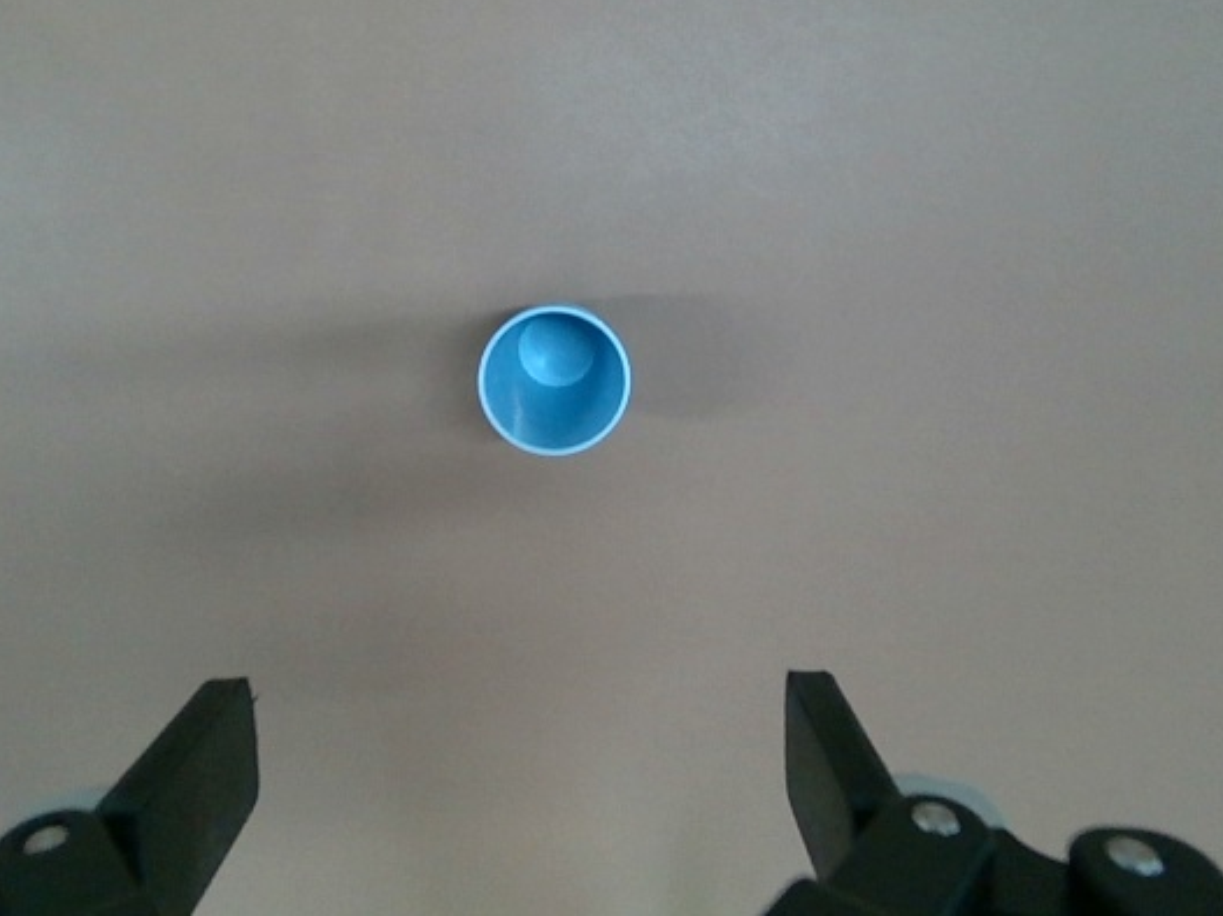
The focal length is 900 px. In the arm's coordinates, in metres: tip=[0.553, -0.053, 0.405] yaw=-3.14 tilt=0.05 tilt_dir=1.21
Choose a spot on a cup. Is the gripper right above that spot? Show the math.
Cup: pixel (556, 368)
Going straight down, the gripper lands at: (568, 354)
Offset right in the picture: about -0.007 m
Offset up in the picture: about -0.008 m
Picture right, in the arm's axes = (cos(yaw), sin(yaw)) = (cos(-3.14), sin(-3.14)) = (-1.000, -0.002)
Picture up, in the arm's axes = (-sin(yaw), cos(yaw)) = (0.002, -1.000)
Move = offset right * picture right + offset up * picture up = -0.007 * (-1.000, -0.002) + (-0.008) * (0.002, -1.000) = (0.007, 0.008) m
Target = tip + move = (0.553, -0.053) + (0.007, 0.008) = (0.560, -0.045) m
Distance to move = sqrt(0.007^2 + 0.008^2) = 0.011 m
Lined up (within 0.02 m)? 0.011 < 0.02, so yes
